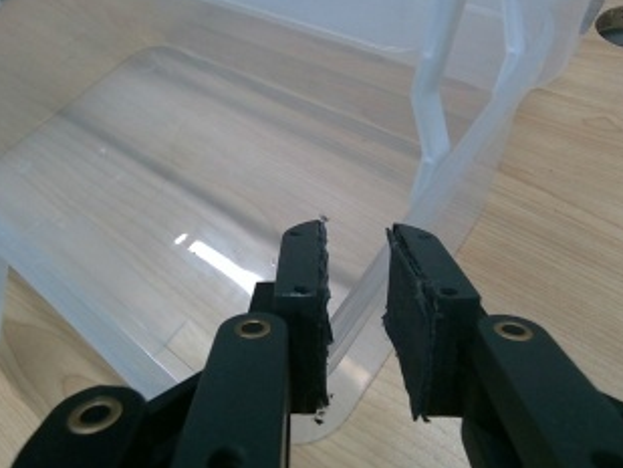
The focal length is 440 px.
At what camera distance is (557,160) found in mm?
242

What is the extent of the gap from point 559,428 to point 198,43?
14.88 inches

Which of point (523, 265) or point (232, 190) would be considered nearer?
point (523, 265)

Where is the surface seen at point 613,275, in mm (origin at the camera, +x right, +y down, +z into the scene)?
(141, 19, 202)

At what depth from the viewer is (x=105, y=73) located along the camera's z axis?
14.06 inches

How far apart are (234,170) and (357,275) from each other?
0.351 ft

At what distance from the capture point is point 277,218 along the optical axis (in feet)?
0.81

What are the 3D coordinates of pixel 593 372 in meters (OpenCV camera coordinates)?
(0.118, 0.058, 0.181)

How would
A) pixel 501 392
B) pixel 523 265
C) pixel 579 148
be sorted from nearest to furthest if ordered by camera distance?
1. pixel 501 392
2. pixel 523 265
3. pixel 579 148

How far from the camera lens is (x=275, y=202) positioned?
255mm

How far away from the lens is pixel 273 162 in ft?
0.89

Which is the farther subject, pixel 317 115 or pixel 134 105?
pixel 134 105

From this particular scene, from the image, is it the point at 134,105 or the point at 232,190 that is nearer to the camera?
the point at 232,190

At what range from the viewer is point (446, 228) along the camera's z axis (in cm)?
21.3

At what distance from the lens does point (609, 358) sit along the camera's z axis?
0.18m

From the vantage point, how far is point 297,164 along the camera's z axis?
26.8cm

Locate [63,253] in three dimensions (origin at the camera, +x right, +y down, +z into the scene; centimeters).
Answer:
(-14.6, 1.1, 26.0)

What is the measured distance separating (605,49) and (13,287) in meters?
0.40

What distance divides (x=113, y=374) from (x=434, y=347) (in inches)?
7.40

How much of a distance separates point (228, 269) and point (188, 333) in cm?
3.9

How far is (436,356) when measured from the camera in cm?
7.5

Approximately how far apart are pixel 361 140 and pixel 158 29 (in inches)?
9.13

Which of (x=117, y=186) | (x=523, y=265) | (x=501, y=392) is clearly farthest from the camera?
(x=117, y=186)
